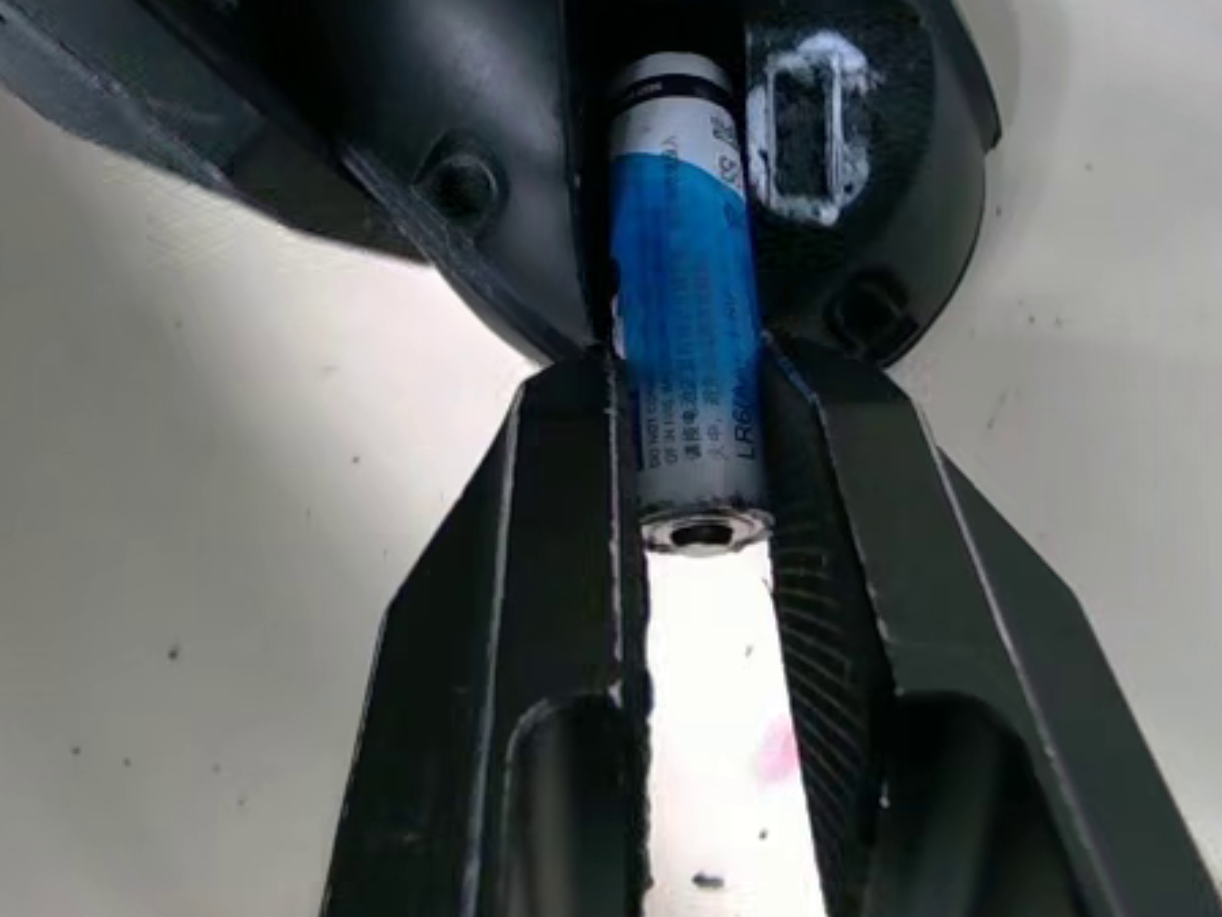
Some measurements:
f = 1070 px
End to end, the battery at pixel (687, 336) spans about 1.9in.
